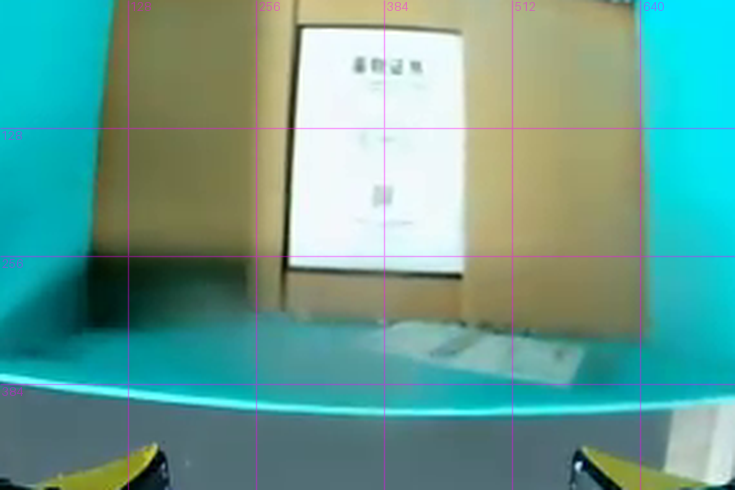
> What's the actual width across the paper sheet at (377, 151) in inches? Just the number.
4.4
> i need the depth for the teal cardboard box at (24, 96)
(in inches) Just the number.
9.7
